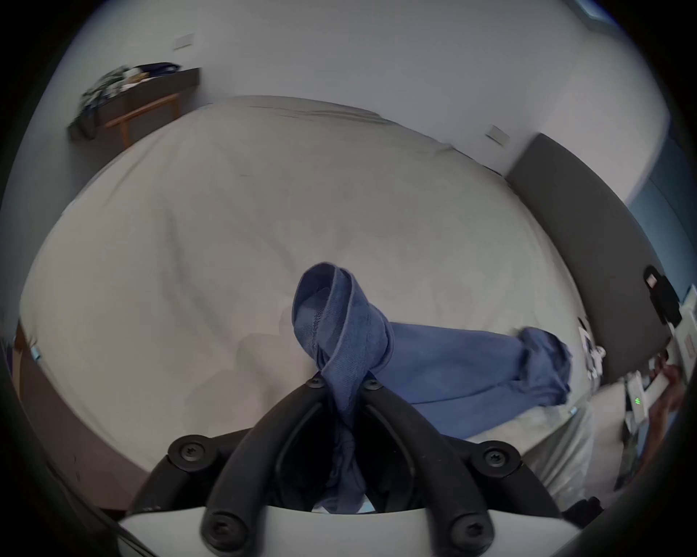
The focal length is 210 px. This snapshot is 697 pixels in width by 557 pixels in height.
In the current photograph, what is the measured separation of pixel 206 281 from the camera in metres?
0.23

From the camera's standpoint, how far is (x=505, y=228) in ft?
1.88

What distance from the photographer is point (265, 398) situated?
0.584 ft

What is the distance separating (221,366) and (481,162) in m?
1.70

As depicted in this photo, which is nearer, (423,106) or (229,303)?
(229,303)

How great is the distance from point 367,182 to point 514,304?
1.468 feet

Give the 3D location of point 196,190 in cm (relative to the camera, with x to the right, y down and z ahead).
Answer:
(-29.6, -17.3, 30.7)

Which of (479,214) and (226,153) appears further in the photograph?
(479,214)

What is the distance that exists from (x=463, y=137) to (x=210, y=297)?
154.1cm

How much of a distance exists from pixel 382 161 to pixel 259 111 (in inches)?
25.19

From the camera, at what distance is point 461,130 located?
966mm

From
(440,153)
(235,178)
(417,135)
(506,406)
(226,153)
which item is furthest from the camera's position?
(417,135)

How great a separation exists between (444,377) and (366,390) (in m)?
0.18

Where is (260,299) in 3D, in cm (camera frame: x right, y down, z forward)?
(-10.7, 2.4, 23.6)

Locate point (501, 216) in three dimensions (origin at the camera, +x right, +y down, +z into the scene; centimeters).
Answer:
(57.6, -24.0, 62.2)

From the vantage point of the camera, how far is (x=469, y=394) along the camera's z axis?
0.21 metres

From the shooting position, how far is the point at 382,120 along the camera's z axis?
925 millimetres

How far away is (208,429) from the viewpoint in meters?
0.14

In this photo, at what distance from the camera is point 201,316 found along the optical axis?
201mm

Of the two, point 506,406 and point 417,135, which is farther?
point 417,135

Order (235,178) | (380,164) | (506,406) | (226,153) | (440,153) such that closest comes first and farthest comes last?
(506,406) → (235,178) → (226,153) → (380,164) → (440,153)

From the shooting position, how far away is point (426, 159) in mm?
702

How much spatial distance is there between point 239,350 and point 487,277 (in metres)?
0.47
